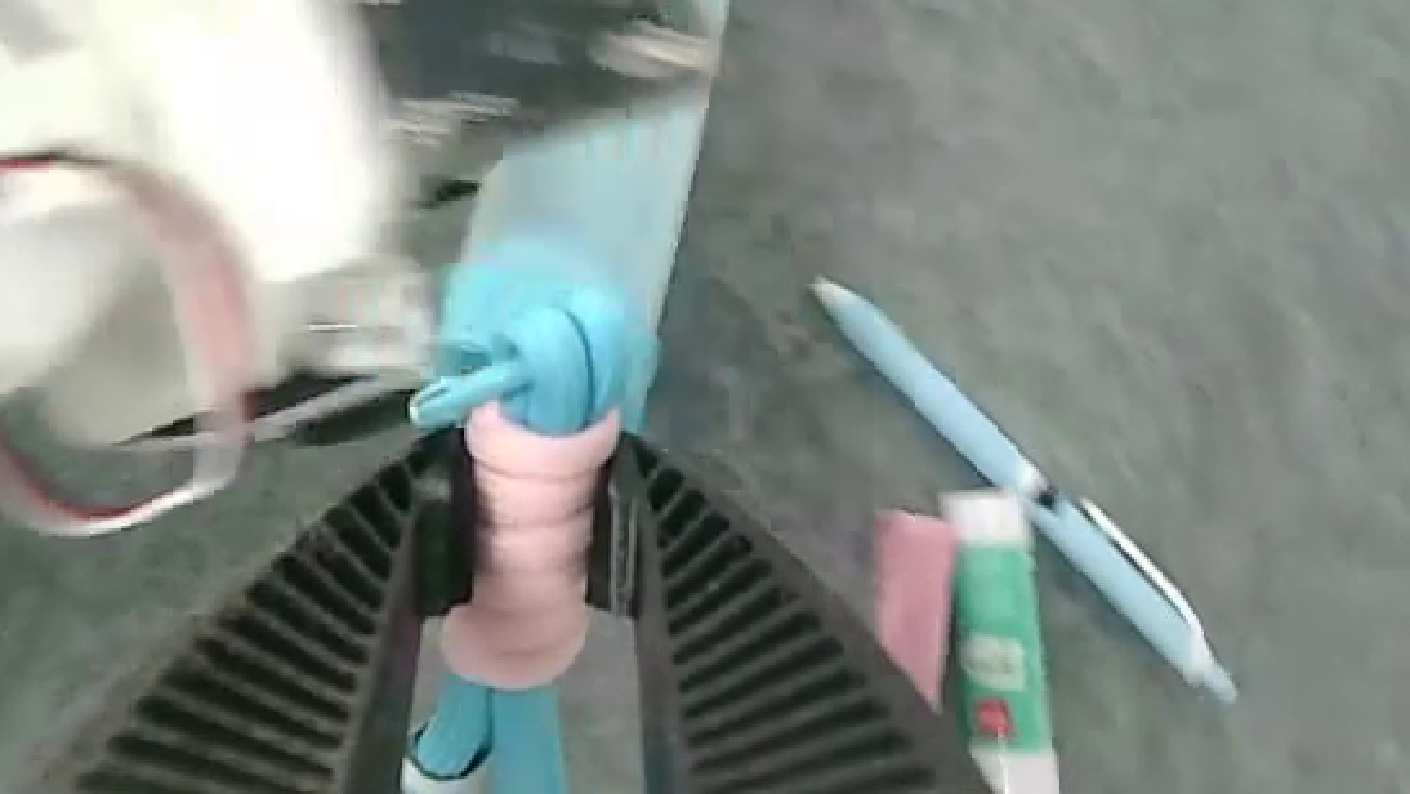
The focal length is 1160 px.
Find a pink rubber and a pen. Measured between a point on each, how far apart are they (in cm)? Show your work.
Pink rubber: pixel (913, 604), depth ≈ 27.8 cm
Pen: pixel (1027, 465), depth ≈ 29.9 cm
Offset across the image ≈ 4.6 cm
Depth offset = 29.9 - 27.8 = 2.1 cm
Total distance = √(offset across the image² + depth offset²) = √(4.6² + 2.1²) = 5.1 cm
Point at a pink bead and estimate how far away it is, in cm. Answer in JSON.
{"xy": [529, 555], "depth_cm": 12.7}
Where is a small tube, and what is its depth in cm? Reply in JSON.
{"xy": [1001, 658], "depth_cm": 27.8}
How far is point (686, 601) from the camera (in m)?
0.10
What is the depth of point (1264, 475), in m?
0.32
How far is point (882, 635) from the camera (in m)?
0.28
